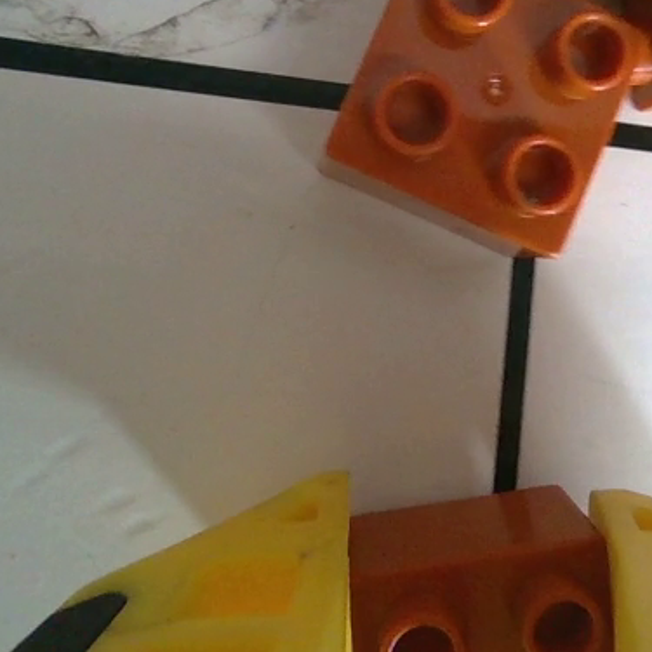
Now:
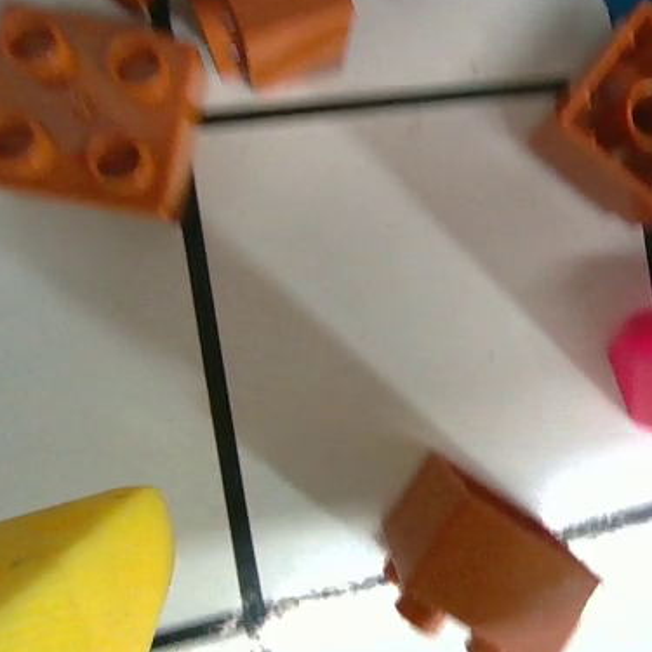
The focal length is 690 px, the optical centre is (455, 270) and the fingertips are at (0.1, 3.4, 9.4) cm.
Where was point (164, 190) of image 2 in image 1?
[570, 222]
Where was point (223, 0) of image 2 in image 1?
out of view
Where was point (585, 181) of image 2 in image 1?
out of view
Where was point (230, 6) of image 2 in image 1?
out of view
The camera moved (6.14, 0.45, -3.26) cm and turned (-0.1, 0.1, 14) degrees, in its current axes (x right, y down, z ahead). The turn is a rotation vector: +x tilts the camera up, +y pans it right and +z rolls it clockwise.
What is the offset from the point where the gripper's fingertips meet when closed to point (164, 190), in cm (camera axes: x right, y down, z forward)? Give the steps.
Match in image 1: (570, 222)
Lens distortion: small
Corrected for the turn = (570, 222) rotated by (0.1, -0.1, -14) degrees = (554, 195)
Disparity in x = 554 - 164 = 390 px
Pixels from centre = 554 - 455 = 99 px
Depth = (focal length * move right - pixels from centre * move ahead) / disparity = (690 * 6.14 - 99 * (-3.26)) / 390 = (4236.6 - (-322.74)) / 390 = 4559.34 / 390 = 11.7 cm
Right of the camera = (x - centre x) * depth / focal length = (164 - 455) * 11.7 / 690 = -4.9 cm
Down from the camera = (y - centre y) * depth / focal length = (190 - 270) * 11.7 / 690 = -1.4 cm
From the fingertips = (right, down, depth) - fingertips = (-4.9, -1.4, 11.7) - (0.1, 3.4, 9.4) = (-5.0, -4.8, 2.3) cm
Would the fingertips close on that exact spot? no
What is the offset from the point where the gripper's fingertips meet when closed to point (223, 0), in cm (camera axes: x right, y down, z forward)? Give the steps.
Match in image 1: out of view, so can't triangulate
Estimated depth: about 11.1 cm
Right of the camera = (x - centre x) * depth / focal length = (223 - 455) * 11.1 / 690 = -3.7 cm
Down from the camera = (y - centre y) * depth / focal length = (0 - 270) * 11.1 / 690 = -4.3 cm
From the fingertips = (right, down, depth) - fingertips = (-3.7, -4.3, 11.1) - (0.1, 3.4, 9.4) = (-3.8, -7.7, 1.7) cm
Would the fingertips close on that exact spot? no
